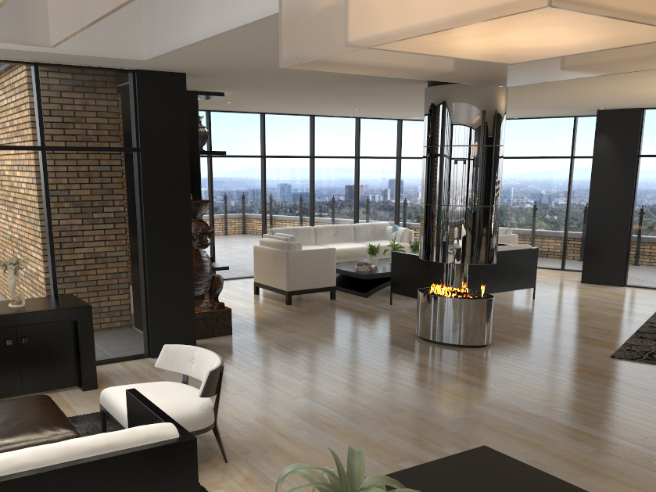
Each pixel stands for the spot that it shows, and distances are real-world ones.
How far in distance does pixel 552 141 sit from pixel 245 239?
584 cm

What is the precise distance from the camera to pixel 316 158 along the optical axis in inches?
492

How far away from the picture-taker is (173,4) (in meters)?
5.38

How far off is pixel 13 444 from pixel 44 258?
9.89 ft

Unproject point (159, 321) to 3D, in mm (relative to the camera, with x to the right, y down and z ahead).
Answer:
(-1685, 753, 6809)

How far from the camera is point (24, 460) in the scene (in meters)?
2.54

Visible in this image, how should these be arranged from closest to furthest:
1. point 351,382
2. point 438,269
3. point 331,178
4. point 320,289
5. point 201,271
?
1. point 351,382
2. point 201,271
3. point 438,269
4. point 320,289
5. point 331,178

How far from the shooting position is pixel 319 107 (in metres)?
10.8

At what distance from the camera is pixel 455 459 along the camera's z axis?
6.31 feet

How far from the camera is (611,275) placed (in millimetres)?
11252

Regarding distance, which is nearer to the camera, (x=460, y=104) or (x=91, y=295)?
(x=91, y=295)

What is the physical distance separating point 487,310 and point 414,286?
77.9 inches

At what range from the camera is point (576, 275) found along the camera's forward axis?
12.3 meters

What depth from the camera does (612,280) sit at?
36.9ft

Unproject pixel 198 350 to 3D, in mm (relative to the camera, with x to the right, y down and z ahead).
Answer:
(-880, 706, 4638)

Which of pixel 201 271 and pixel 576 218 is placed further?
pixel 576 218

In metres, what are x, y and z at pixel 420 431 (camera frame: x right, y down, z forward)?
(0.67, 1.35, 4.93)

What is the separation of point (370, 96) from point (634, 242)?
511 cm

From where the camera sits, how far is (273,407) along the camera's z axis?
541 cm

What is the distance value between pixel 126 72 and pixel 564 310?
6.25 metres

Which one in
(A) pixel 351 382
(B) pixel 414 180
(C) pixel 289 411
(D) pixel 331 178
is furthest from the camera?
(B) pixel 414 180

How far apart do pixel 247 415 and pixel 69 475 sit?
8.85ft

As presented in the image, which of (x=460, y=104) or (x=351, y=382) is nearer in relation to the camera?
(x=351, y=382)
